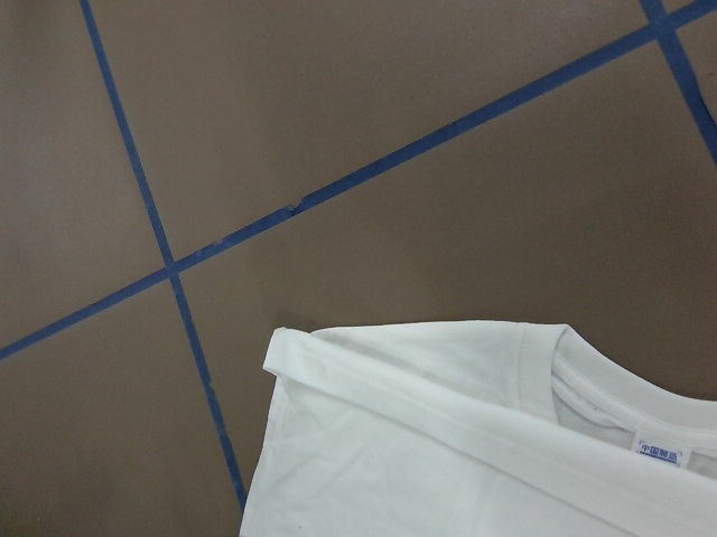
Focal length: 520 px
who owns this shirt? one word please unknown
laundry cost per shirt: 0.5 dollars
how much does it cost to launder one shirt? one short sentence it costs 0.5 dollars per shirt.
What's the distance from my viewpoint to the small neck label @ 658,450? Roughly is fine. 30 cm
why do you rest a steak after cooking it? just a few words so it keeps its juices
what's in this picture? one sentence a white shirt, partly folded over, lies on a brown surface marked with a grid of blue lines.
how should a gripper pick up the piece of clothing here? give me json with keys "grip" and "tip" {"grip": "pinch a raised fold or edge of the fabric gently", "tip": "lift slowly so the cloth doesn't slip or bunch up"}
